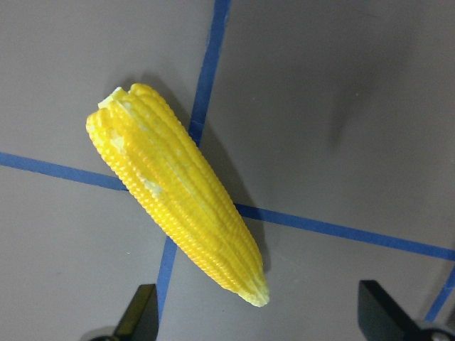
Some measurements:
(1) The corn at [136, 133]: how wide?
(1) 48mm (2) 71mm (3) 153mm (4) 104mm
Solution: (1)
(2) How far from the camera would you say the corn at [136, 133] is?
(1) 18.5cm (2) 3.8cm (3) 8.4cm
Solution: (1)
